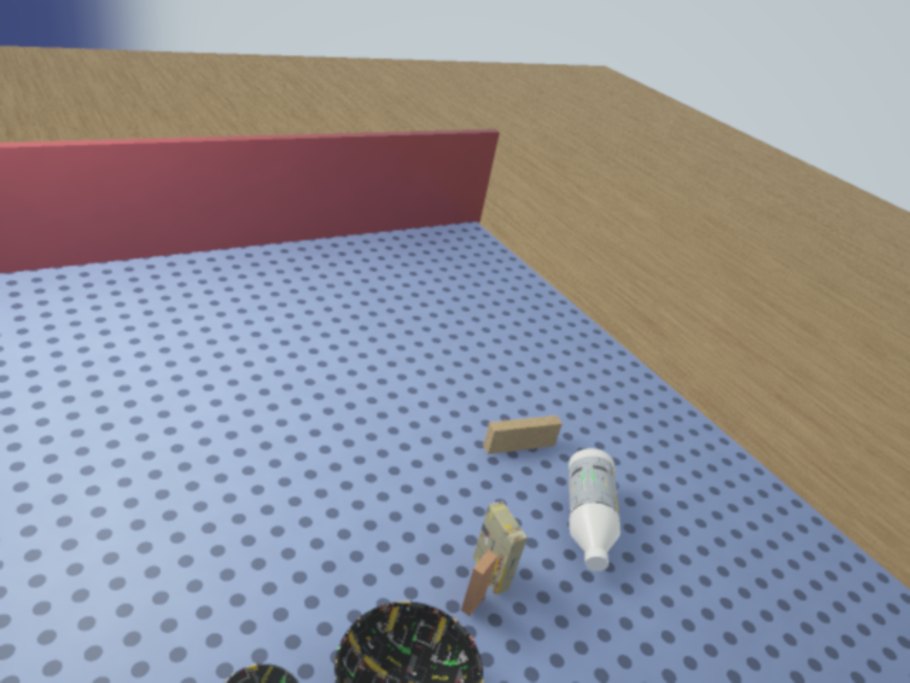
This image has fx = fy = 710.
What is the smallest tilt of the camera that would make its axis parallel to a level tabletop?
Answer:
34 degrees.
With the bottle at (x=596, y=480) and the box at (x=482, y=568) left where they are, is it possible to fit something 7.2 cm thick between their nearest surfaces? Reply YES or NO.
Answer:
YES.
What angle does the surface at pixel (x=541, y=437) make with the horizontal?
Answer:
90 degrees.
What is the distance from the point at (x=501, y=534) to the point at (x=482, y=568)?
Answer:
5.4 cm.
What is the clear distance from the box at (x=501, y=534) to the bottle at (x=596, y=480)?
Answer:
10.3 cm.
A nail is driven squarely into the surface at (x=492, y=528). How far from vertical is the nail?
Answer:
90 degrees.
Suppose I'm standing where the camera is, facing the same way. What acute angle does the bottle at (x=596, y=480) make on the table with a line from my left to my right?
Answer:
83 degrees.
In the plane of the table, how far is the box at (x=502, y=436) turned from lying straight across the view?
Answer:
19 degrees.
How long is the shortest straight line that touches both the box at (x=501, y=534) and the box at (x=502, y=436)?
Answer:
19.0 cm.
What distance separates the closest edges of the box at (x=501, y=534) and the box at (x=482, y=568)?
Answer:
1.5 cm.
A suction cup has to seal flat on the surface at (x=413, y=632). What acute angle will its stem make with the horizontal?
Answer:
41 degrees.
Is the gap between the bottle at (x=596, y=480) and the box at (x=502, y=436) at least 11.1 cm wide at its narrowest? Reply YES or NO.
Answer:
NO.
